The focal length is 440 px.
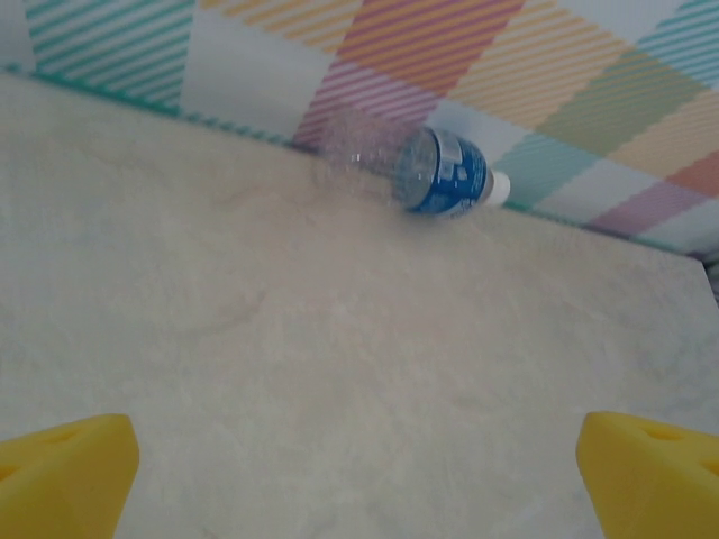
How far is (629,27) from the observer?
275 mm

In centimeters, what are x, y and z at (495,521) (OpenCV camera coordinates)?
(9.8, 17.2, 30.0)

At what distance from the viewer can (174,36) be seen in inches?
10.60

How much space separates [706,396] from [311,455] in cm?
44.6

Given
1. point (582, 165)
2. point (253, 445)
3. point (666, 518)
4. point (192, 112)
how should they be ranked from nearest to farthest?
point (666, 518), point (253, 445), point (192, 112), point (582, 165)

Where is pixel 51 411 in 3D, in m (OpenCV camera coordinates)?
(-0.149, 0.070, 0.216)

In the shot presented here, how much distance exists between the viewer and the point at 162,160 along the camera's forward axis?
11.48 inches

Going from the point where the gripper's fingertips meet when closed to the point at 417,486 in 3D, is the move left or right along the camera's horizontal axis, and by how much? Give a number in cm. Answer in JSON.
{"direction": "right", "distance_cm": 4.1}

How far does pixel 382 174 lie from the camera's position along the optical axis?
14.12 inches

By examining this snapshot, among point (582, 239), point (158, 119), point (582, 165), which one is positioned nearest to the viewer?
point (158, 119)

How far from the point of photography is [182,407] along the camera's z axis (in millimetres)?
243

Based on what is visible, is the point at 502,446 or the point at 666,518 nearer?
the point at 666,518

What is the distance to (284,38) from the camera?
274 millimetres

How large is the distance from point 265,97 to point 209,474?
248mm

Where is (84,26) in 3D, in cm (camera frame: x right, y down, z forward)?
(-16.0, -14.6, 26.1)

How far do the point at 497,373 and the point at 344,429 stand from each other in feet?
0.46

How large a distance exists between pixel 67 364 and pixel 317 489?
0.15 metres

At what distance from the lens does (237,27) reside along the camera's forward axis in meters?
0.27

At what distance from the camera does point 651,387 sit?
0.43m

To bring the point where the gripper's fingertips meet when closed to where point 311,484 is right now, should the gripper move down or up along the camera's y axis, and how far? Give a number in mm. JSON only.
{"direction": "down", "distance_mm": 90}

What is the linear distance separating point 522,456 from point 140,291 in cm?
29.2

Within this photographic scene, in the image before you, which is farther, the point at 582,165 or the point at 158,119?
the point at 582,165

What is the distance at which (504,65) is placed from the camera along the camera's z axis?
0.981ft

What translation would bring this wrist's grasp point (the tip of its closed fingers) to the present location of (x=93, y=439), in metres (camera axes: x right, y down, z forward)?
(-0.048, -0.005, -0.014)

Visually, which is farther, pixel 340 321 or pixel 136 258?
pixel 340 321

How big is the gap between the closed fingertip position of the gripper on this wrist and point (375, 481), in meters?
0.21

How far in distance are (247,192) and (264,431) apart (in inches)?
6.32
